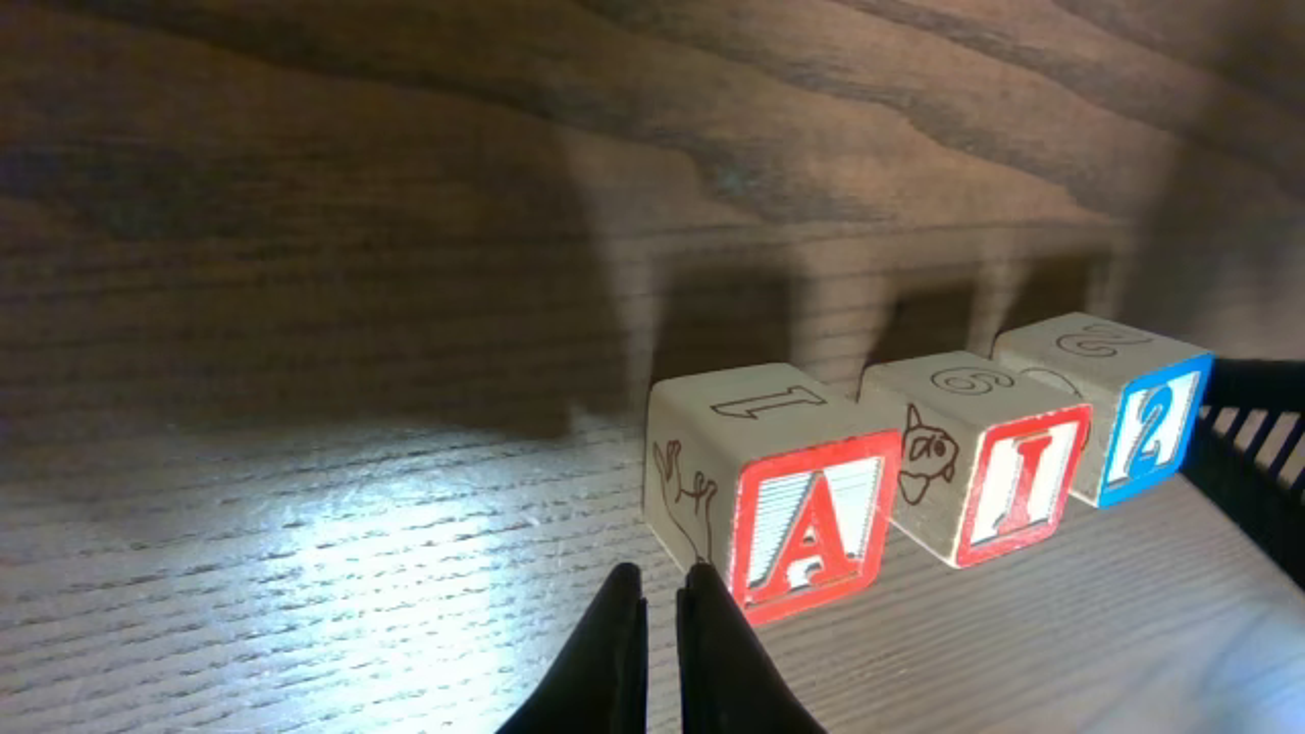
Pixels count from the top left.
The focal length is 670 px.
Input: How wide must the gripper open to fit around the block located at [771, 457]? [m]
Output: 0.041 m
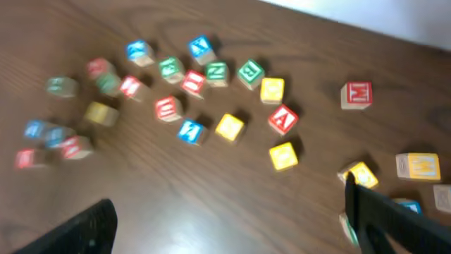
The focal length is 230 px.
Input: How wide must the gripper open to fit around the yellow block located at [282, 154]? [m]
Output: 0.032 m
